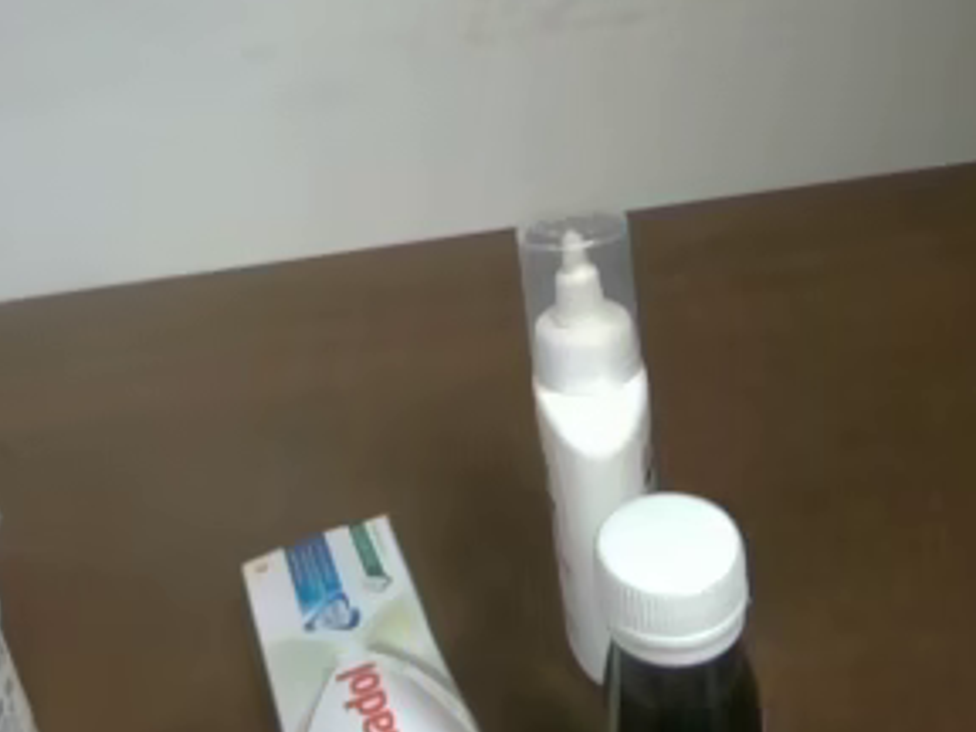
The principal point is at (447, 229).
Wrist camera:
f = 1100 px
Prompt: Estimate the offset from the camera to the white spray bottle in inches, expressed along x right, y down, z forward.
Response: 1.5, 1.8, 11.4

